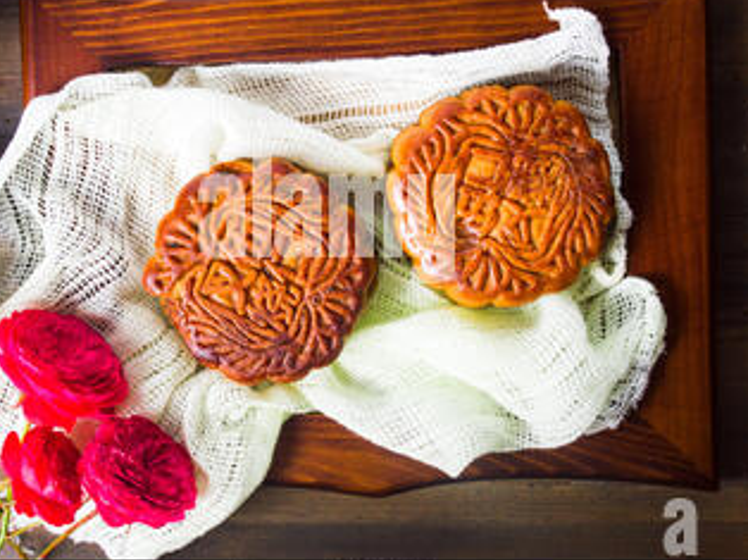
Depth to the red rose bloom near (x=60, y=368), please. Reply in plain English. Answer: Looking through the camera, the red rose bloom near (x=60, y=368) is about 38.1 centimeters away.
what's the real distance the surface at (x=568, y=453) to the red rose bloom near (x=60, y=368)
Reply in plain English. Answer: The distance of the surface at (x=568, y=453) from the red rose bloom near (x=60, y=368) is about 18.0 centimeters.
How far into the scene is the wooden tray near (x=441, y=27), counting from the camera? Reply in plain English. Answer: Looking through the camera, the wooden tray near (x=441, y=27) is about 41.7 centimeters away.
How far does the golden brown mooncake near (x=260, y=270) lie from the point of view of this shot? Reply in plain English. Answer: From where the picture was taken, the golden brown mooncake near (x=260, y=270) is about 39.2 centimeters away.
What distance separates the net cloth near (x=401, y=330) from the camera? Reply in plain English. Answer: Measured from the camera, the net cloth near (x=401, y=330) is 41.2 centimeters away.
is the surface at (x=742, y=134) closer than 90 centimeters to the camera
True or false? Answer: True
